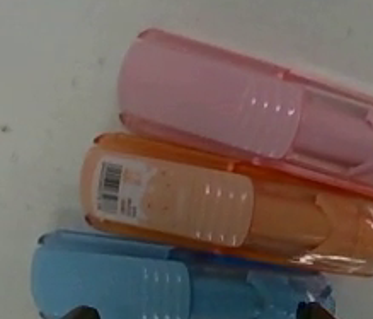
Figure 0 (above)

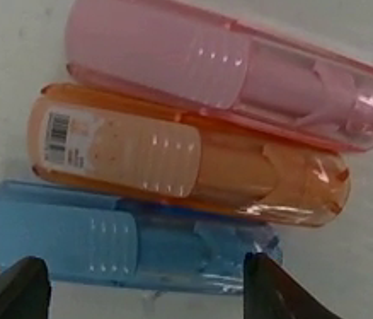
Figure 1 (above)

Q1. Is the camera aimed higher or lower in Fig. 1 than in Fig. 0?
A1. Lower.

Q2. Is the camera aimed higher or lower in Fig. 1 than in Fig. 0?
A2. Lower.

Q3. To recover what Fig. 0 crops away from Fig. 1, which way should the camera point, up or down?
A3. Down.

